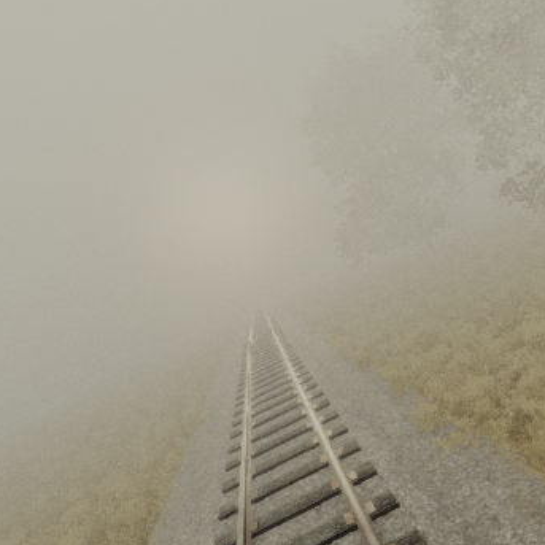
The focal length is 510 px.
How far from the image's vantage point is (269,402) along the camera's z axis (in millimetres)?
14511

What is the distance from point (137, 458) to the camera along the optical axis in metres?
16.5

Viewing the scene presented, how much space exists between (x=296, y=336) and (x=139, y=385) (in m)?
18.7

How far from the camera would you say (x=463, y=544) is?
16.7 feet

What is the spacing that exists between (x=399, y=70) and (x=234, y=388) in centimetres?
3066

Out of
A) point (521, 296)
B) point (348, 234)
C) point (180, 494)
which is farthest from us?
point (348, 234)

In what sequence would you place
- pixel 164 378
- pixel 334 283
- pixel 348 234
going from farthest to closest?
pixel 334 283, pixel 348 234, pixel 164 378

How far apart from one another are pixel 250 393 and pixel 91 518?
5678mm

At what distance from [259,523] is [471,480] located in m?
3.00

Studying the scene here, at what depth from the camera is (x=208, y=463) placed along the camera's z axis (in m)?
12.1

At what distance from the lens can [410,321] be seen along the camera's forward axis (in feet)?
59.0

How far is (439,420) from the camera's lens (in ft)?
27.6

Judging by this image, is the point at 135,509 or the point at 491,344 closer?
the point at 135,509

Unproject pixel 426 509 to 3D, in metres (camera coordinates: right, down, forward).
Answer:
(1.79, 2.72, 5.95)

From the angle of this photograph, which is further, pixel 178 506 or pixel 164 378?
pixel 164 378

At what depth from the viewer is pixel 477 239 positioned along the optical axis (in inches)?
1276

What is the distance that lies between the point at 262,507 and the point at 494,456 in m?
3.54

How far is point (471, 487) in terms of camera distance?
620 cm

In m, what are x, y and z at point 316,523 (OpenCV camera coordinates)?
(0.60, 3.25, 6.78)

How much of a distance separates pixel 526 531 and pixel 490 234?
30.5m

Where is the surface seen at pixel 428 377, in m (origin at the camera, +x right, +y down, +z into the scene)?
(3.47, 2.30, 11.25)

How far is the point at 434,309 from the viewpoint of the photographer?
17.0m

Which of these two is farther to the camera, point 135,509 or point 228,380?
point 228,380
